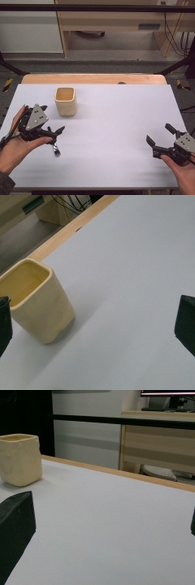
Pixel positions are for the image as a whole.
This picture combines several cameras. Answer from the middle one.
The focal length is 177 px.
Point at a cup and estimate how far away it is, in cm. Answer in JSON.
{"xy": [32, 300], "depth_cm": 22.0}
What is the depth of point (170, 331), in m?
0.248
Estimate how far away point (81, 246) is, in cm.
44.3
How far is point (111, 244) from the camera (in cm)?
41.3
